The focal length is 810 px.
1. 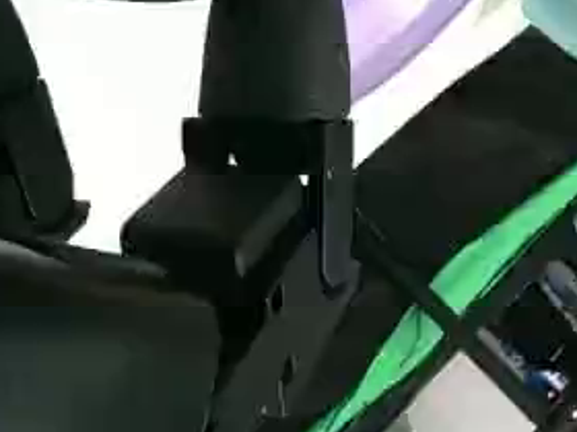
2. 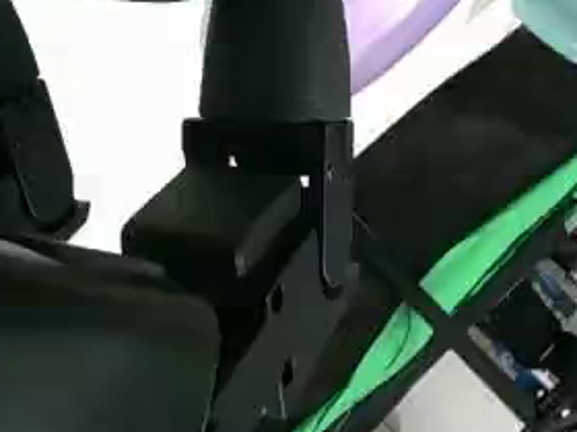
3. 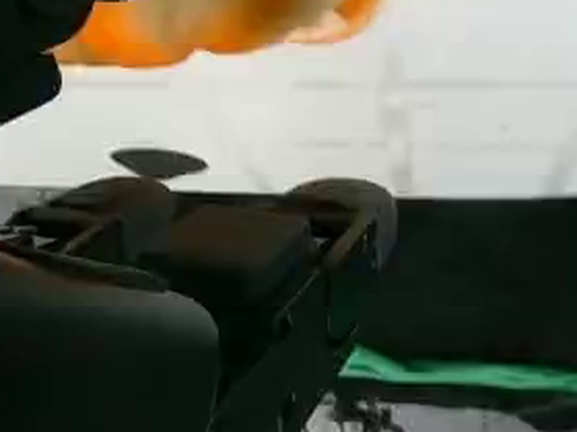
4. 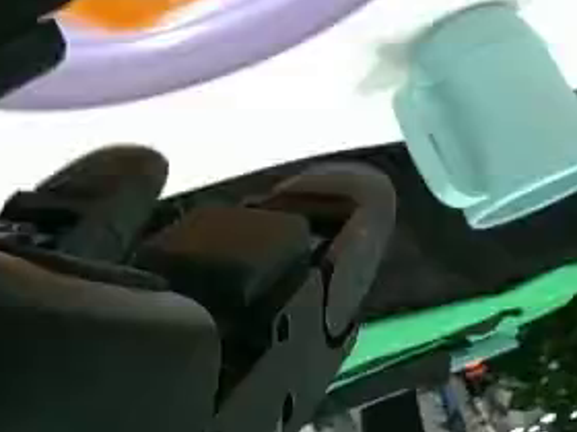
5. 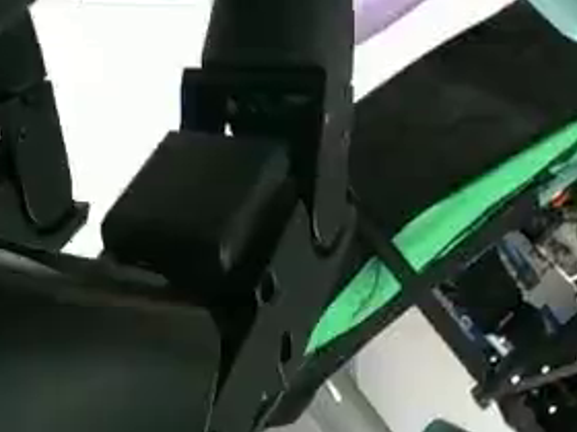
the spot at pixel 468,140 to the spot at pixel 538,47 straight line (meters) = 0.154
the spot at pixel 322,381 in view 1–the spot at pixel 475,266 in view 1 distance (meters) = 0.246
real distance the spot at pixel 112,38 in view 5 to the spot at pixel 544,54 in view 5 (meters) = 0.827
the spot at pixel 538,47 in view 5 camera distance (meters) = 1.017
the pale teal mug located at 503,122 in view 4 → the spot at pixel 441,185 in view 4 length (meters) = 0.042
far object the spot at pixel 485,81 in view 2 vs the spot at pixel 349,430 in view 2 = spot at pixel 349,430 in view 2
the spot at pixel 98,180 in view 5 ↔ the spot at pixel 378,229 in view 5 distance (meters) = 0.548
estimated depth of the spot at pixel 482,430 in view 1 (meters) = 2.006
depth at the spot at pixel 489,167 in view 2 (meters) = 0.988
